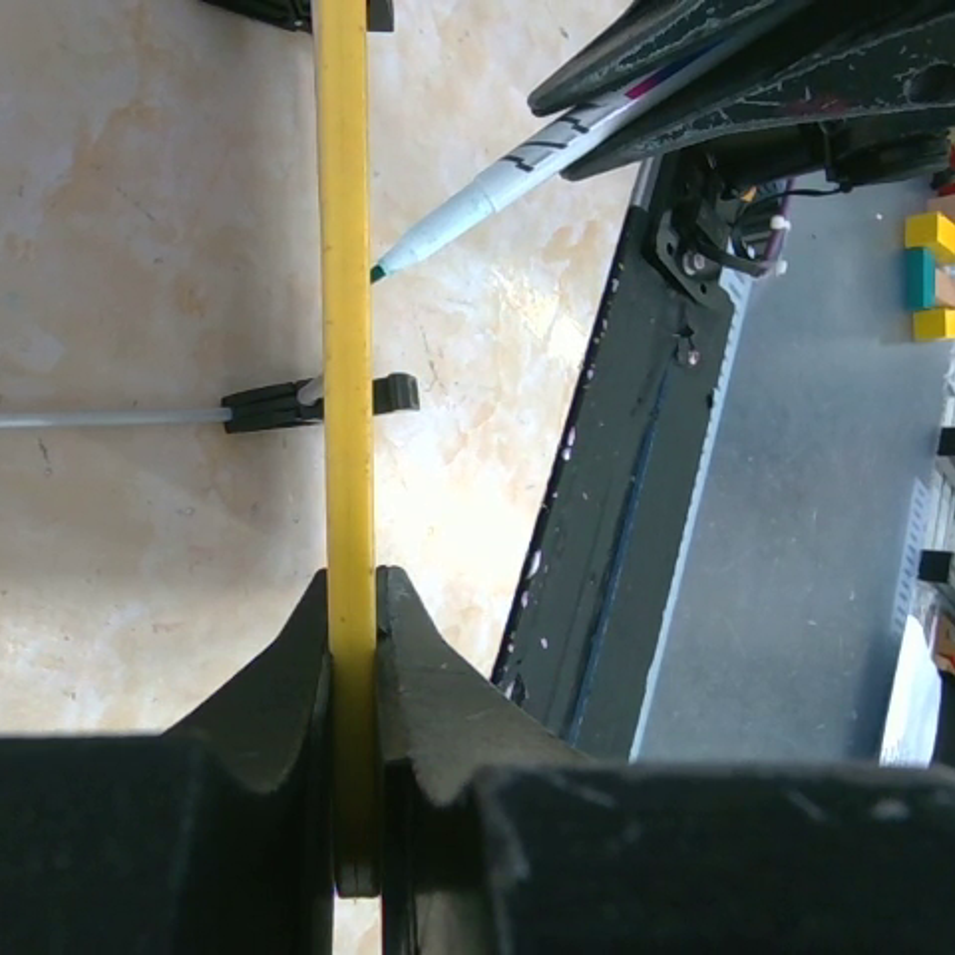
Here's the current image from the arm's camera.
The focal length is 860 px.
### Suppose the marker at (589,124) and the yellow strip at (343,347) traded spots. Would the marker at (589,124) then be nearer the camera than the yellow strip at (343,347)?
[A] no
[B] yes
B

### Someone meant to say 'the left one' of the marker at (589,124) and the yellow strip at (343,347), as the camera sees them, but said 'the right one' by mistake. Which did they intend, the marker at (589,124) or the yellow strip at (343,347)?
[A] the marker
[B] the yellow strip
B

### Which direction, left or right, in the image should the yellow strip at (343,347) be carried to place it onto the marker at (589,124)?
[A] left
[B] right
B

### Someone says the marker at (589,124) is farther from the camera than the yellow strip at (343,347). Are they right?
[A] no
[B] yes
B

